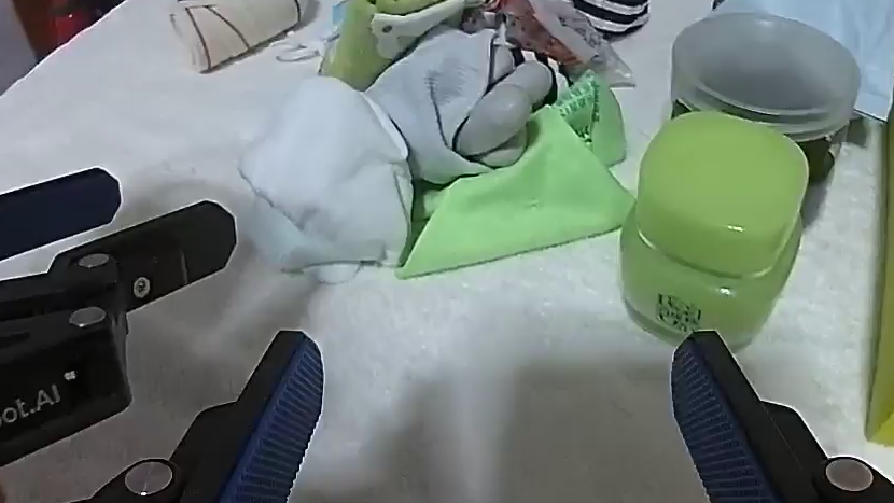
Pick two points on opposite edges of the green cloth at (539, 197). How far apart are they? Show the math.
Real size ≈ 6.9 cm
Edge pixels: (437, 272), (597, 155)
Size in pixels = √((597 - 437)² + (272 - 155)²) = 198 px
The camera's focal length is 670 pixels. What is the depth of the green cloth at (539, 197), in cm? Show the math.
Distance = focal length × real size / size in pixels = 670 × 6.9 / 198 = 23.3 cm
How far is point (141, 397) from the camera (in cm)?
19.8
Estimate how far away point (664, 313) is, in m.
0.194
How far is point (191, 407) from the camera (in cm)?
19.5
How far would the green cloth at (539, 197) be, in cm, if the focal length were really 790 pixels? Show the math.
Distance = focal length × real size / size in pixels = 790 × 6.9 / 198 = 27.5 cm
